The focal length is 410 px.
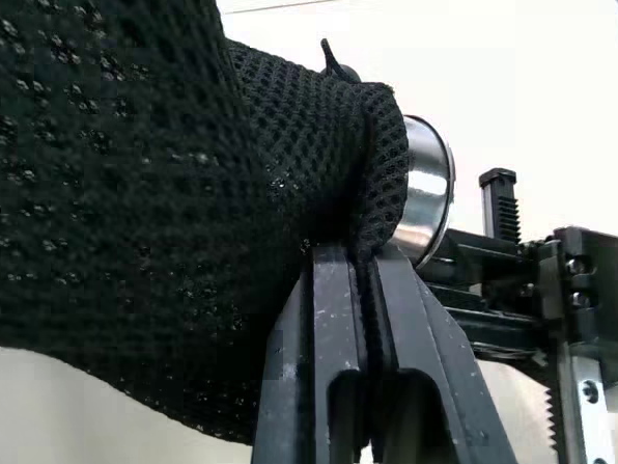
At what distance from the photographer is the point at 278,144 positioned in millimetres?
86

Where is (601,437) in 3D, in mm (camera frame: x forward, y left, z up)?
(114, -84, -59)

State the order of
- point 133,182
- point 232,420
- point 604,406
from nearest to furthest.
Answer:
point 133,182 → point 232,420 → point 604,406

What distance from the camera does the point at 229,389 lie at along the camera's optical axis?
0.262 ft

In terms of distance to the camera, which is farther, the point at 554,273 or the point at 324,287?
the point at 554,273

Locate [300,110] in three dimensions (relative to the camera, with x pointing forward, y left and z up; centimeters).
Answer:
(9.4, 0.2, 2.8)

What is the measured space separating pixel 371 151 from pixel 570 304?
80mm

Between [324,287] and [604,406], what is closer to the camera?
[324,287]

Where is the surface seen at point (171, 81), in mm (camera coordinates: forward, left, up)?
(62, 21, 23)

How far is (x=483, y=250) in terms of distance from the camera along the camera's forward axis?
13.8cm

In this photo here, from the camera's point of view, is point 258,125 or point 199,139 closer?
point 199,139

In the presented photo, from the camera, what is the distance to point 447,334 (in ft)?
0.21

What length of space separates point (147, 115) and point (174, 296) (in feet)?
0.10

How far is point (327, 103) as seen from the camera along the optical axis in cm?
10.0

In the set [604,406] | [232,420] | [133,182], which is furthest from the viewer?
[604,406]

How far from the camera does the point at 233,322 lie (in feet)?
0.26

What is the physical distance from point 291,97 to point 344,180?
23 mm

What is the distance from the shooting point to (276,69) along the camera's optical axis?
10.3cm

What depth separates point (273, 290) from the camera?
0.09 meters

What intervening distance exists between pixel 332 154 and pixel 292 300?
3.8 centimetres

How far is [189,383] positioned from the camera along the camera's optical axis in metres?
0.08

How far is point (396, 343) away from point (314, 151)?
0.05m

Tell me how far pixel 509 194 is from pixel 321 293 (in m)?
0.12
